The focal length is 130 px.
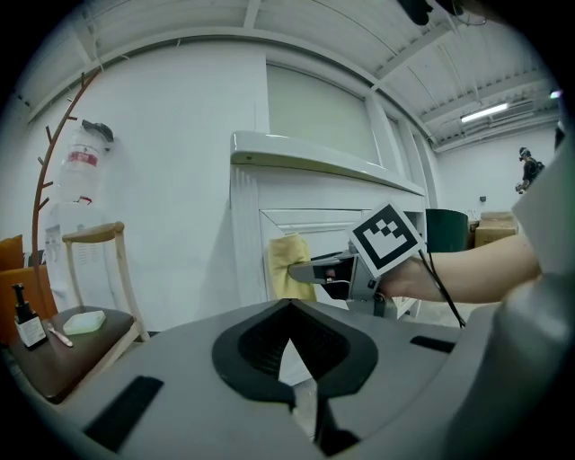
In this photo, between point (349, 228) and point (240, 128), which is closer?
point (349, 228)

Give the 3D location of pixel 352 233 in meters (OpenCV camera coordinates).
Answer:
(0.072, 0.003, 0.142)

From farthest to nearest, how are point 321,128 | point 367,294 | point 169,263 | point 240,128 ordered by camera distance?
point 321,128 → point 240,128 → point 169,263 → point 367,294

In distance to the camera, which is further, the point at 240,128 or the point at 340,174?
the point at 240,128

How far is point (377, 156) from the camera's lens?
1.428 metres

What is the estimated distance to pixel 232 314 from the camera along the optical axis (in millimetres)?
80

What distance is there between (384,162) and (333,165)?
1.875m

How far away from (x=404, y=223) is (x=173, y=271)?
34.39 inches

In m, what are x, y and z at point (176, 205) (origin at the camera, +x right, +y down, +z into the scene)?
(-0.577, -0.132, 0.584)

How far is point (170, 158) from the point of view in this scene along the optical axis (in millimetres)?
563

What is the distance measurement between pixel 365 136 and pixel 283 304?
203.1cm

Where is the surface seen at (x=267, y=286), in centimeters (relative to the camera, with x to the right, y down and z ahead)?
(-4.0, 11.0, 25.6)

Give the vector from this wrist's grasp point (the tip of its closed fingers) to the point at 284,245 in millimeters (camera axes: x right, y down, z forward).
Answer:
(-13, -28, 114)

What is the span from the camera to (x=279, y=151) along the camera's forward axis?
0.231 metres

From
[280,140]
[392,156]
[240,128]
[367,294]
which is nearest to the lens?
[367,294]

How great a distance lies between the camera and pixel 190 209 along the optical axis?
24.01 inches

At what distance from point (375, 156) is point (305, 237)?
179.4cm

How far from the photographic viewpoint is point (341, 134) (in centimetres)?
119.9

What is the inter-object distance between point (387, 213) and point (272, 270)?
7.61 inches

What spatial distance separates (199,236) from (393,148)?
7.562 ft

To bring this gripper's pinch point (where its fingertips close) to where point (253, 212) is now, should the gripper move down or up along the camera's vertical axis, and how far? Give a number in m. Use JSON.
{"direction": "up", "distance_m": 0.088}

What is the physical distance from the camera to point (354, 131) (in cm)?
128.9

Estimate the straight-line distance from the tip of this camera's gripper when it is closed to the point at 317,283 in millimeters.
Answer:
84

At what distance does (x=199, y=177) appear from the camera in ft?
2.059

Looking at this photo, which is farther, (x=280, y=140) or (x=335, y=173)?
(x=335, y=173)

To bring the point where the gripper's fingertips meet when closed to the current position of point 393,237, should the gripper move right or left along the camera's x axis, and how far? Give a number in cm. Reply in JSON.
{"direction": "right", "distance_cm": 10.0}

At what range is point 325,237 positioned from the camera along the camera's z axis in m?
0.315
